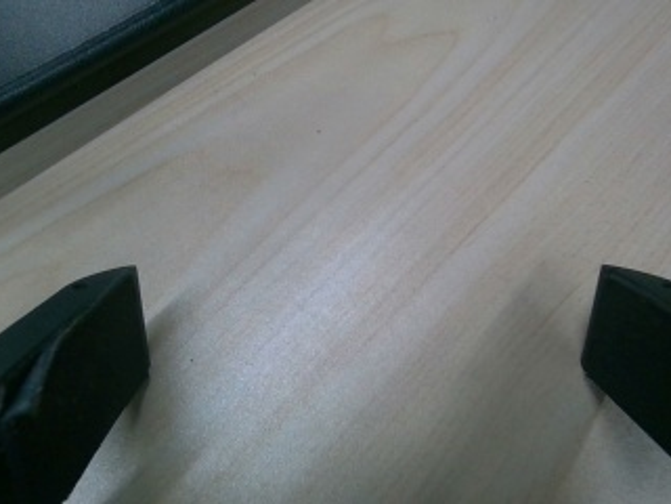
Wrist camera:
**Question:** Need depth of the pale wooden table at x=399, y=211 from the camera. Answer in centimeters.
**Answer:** 11.9 cm

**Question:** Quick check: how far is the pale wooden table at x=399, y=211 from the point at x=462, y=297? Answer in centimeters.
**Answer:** 2.7 cm

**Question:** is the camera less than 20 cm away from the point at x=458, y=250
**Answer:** yep

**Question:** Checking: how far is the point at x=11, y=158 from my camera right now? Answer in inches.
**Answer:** 4.9 in

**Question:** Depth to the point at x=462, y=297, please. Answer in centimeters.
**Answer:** 10.8 cm

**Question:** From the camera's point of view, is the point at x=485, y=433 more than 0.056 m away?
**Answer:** yep

